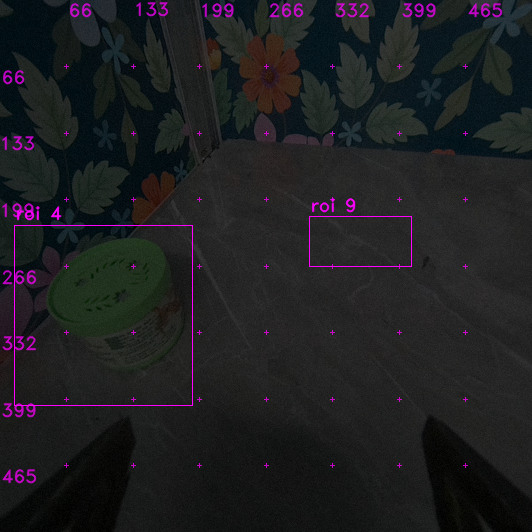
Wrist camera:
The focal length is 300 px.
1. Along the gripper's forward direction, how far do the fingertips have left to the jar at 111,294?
Approximately 8.9 centimeters.
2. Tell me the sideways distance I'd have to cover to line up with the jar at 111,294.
About 10.2 centimeters to the left.
